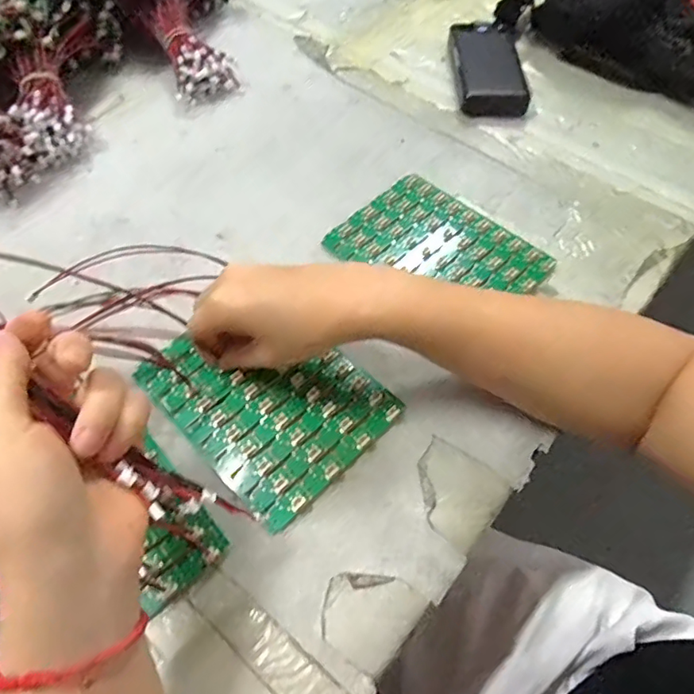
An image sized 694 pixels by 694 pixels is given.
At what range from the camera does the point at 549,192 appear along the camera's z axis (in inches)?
19.74

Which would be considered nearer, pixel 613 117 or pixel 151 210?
pixel 151 210

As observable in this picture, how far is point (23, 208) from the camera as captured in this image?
0.486m

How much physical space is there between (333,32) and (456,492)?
57.3cm

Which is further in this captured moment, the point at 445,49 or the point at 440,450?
the point at 445,49

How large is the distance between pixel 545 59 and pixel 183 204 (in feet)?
1.494

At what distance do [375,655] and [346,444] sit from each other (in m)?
0.128

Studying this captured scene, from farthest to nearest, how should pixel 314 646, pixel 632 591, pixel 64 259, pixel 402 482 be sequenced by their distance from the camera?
1. pixel 632 591
2. pixel 64 259
3. pixel 402 482
4. pixel 314 646

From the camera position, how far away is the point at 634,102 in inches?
22.62

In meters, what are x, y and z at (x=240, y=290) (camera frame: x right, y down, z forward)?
(-0.066, -0.035, 0.328)

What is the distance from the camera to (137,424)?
10.39 inches

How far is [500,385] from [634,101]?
1.398ft

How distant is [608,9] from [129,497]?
71.9cm

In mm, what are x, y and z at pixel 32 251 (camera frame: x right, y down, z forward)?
(-272, -83, 459)

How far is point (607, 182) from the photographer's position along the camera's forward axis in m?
0.512

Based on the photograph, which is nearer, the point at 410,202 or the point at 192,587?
the point at 192,587

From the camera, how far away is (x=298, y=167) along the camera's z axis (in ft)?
1.740

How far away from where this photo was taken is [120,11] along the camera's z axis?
0.585 meters

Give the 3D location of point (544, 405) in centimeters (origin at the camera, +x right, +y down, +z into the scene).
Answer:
(13.0, 3.8, 34.8)

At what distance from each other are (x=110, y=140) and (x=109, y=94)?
0.239 feet

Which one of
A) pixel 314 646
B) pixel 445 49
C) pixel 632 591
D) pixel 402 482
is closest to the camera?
pixel 314 646

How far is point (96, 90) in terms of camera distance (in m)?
0.583

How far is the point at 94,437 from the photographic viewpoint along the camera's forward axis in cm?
24.4
